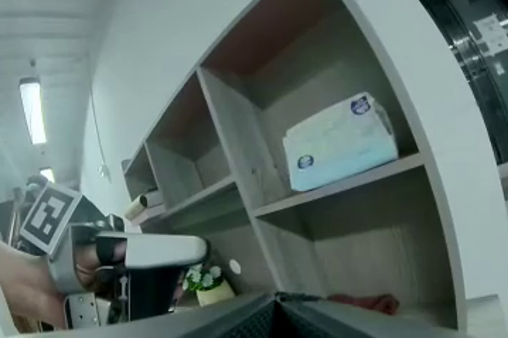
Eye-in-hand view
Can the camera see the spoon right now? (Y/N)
N

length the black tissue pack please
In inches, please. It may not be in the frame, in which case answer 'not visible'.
not visible

Find the tissue pack and give the pixel. It may not be in the frame, in which case answer 'not visible'.
[340, 144]

